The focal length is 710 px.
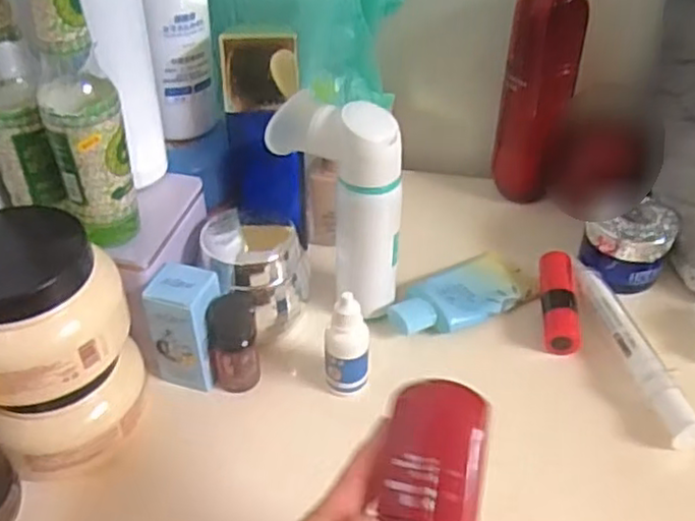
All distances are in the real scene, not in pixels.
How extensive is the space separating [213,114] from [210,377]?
0.183 meters

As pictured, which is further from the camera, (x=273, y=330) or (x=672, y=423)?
(x=273, y=330)

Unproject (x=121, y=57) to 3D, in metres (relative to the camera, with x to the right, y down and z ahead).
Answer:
(-0.125, -0.113, 0.393)

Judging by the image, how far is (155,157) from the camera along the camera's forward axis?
0.434m

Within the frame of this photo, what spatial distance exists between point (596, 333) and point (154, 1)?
1.109ft

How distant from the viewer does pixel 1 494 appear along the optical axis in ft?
1.096

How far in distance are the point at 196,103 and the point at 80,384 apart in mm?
213

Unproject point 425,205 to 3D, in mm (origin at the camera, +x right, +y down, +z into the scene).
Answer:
(65, -46, 591)

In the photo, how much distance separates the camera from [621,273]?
1.561 ft

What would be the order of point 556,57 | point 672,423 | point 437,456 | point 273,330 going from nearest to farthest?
point 437,456 < point 672,423 < point 273,330 < point 556,57

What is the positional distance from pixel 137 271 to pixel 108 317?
0.047 meters

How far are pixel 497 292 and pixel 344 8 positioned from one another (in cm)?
21.9

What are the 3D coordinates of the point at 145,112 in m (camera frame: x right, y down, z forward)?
(-0.119, -0.087, 0.417)

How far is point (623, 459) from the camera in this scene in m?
0.389

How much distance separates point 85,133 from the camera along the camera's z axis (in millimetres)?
339

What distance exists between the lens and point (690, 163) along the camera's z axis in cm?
47.4

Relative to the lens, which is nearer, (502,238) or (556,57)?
(556,57)

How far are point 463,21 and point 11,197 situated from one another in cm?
35.8

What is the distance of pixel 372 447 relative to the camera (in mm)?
264

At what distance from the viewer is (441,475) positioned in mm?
259

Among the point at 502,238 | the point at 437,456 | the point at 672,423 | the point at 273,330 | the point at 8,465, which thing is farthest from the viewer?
the point at 502,238

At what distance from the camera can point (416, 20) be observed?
0.559 metres

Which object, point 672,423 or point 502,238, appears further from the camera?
point 502,238
